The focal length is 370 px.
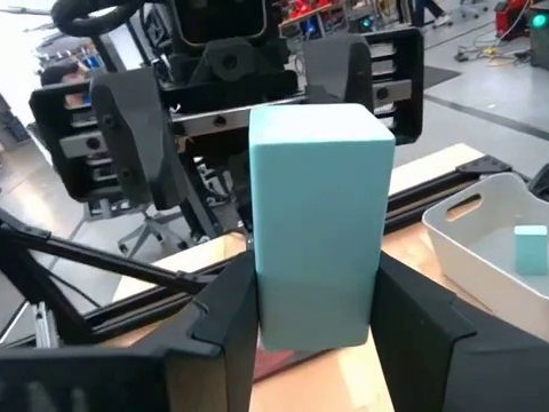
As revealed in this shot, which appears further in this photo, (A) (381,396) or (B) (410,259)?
(B) (410,259)

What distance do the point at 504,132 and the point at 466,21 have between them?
12.036 ft

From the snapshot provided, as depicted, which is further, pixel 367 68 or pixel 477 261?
pixel 477 261

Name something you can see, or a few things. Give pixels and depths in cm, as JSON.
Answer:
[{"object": "cyan block", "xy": [531, 248], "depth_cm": 39.2}]

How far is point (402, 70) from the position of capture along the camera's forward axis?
0.19 m

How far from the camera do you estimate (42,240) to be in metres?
0.52

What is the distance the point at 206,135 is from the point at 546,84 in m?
3.46

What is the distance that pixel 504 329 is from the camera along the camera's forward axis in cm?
6.1

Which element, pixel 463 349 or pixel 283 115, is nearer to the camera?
pixel 463 349

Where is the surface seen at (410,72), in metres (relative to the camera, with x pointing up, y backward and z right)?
(0.069, -0.189, 0.070)

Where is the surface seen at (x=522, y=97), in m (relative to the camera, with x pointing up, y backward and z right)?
(0.818, -2.730, 1.874)

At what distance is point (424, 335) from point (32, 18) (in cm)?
530.2

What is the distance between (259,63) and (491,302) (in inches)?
14.10

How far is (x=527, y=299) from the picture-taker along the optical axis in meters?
0.32

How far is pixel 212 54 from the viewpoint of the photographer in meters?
0.17

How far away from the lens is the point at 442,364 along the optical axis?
0.06 meters

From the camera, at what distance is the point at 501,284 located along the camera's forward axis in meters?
0.35

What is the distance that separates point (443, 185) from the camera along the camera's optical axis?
604mm
